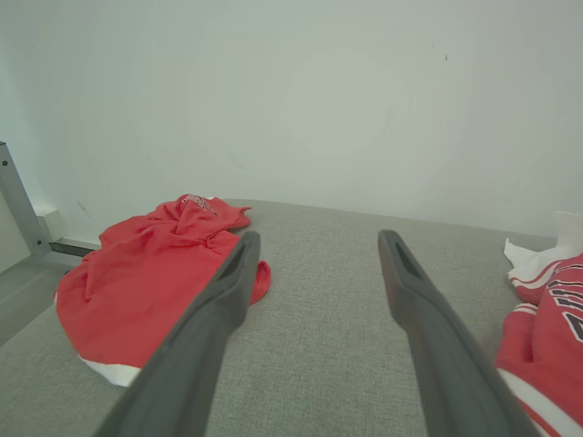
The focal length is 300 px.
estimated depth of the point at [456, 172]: 22 inches
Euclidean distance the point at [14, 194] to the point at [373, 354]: 36 inches
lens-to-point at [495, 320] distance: 10 inches
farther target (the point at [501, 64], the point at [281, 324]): The point at [501, 64]
